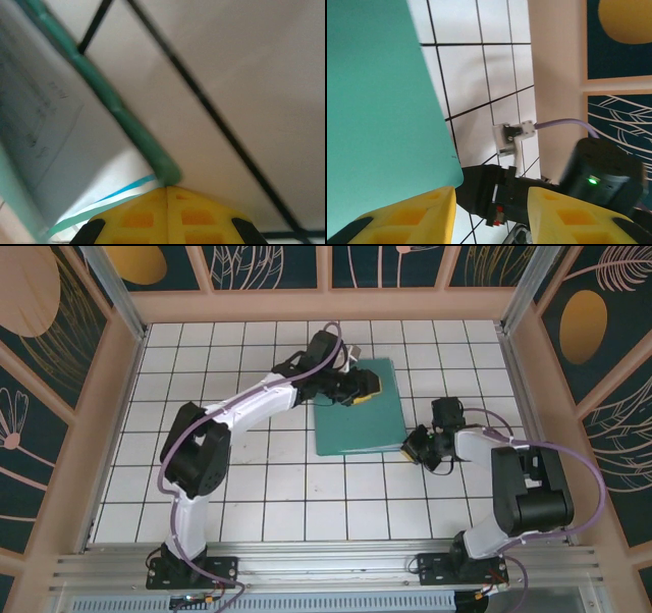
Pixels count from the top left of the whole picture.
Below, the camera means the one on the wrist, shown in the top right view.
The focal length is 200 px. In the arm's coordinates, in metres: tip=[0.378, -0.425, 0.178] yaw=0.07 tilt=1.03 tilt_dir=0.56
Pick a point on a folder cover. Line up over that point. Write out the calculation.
Folder cover: at (377, 102)
Spot straight below the gripper: (352, 157)
Gap right in the picture ≈ 0.023 m
Gap up in the picture ≈ 0.051 m
Picture right, in the arm's axes = (cos(yaw), sin(yaw)) = (cos(0.07), sin(0.07)) = (0.998, 0.070)
Picture up, in the arm's axes = (-sin(yaw), cos(yaw)) = (-0.070, 0.998)
Move = gap right · picture right + gap up · picture up = 0.023 · (0.998, 0.070) + 0.051 · (-0.070, 0.998) = (0.019, 0.053) m
Goal = tip + move = (0.378, -0.425) + (0.019, 0.053) = (0.397, -0.372) m
Distance to move = √(0.019² + 0.053²) = 0.056 m
Lined up before the move (within 0.02 m)? 0.056 ≥ 0.02, so no
